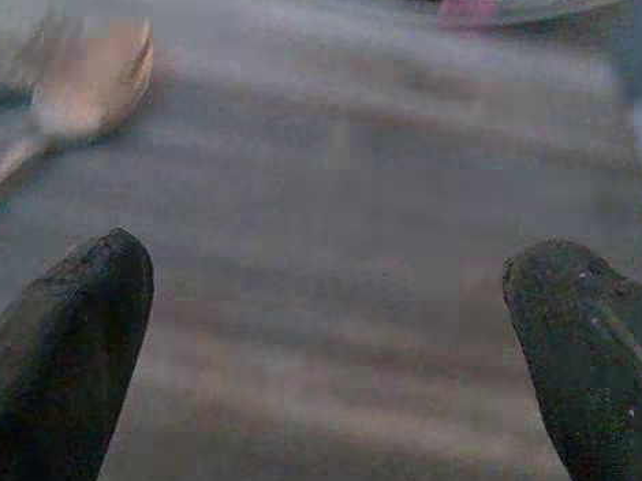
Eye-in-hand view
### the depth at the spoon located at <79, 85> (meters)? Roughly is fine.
0.22 m

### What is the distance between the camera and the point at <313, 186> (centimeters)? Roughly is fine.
19 cm

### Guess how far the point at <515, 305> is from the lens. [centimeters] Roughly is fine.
10 cm

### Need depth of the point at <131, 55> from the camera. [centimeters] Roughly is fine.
24 cm

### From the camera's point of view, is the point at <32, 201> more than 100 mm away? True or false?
true

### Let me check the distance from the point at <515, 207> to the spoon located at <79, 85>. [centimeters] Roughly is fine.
17 cm

